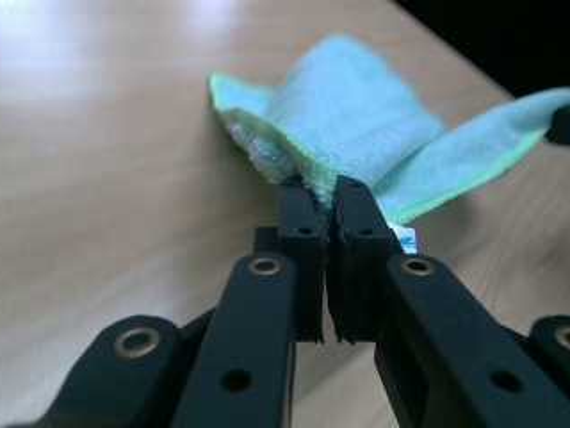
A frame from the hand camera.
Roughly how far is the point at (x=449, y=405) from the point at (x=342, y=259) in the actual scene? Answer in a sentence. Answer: The 3D distance between the point at (x=449, y=405) and the point at (x=342, y=259) comes to 39 mm.
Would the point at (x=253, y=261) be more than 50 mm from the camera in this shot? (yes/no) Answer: yes
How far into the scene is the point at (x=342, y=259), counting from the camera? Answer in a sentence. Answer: In camera coordinates, the point at (x=342, y=259) has a depth of 88 mm.
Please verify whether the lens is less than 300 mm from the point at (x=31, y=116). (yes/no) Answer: yes
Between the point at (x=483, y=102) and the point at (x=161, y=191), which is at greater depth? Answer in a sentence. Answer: Given the point at (x=483, y=102) and the point at (x=161, y=191), the farther one from the lens is the point at (x=483, y=102).
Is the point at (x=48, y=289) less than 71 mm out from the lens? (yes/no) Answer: no
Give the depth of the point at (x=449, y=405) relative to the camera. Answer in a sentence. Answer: The point at (x=449, y=405) is at a depth of 53 mm.
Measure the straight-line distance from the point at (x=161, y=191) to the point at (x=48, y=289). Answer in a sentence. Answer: Taking depth into account, the point at (x=161, y=191) and the point at (x=48, y=289) are 72 mm apart.
